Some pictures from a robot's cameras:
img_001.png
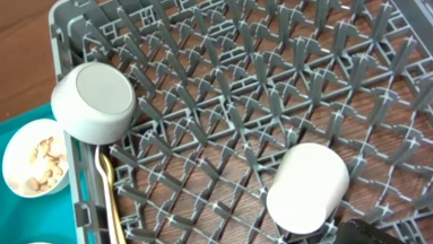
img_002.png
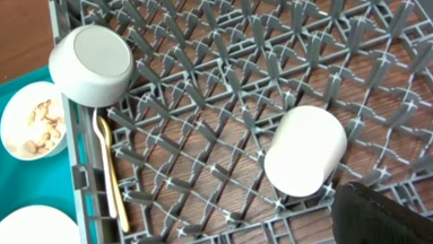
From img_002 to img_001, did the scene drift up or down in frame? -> down
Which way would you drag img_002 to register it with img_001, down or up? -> down
